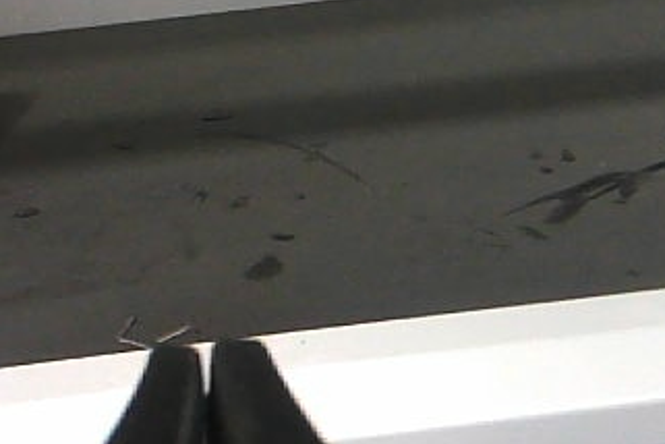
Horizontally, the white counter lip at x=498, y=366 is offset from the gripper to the right.
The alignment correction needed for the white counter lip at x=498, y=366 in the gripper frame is 11 centimeters to the right and 13 centimeters down.
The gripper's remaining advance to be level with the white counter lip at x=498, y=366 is 21 centimeters.
